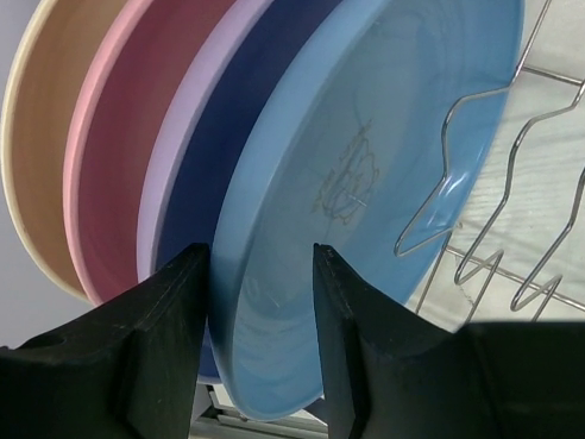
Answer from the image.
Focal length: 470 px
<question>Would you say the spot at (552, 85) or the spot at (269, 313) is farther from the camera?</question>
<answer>Checking the spot at (552, 85) against the spot at (269, 313), the farther from the camera turns out to be the spot at (552, 85).</answer>
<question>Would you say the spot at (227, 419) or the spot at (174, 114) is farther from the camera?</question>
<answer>Checking the spot at (227, 419) against the spot at (174, 114), the farther from the camera turns out to be the spot at (227, 419).</answer>
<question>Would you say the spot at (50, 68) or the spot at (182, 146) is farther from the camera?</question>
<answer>Checking the spot at (50, 68) against the spot at (182, 146), the farther from the camera turns out to be the spot at (50, 68).</answer>
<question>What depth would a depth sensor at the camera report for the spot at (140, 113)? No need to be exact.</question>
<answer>The spot at (140, 113) is at a depth of 13 centimetres.</answer>
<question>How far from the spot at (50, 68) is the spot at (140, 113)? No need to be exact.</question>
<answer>The distance separating the spot at (140, 113) and the spot at (50, 68) is roughly 3 centimetres.</answer>
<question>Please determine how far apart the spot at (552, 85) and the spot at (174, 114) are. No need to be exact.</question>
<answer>The 3D distance between the spot at (552, 85) and the spot at (174, 114) comes to 21 centimetres.</answer>
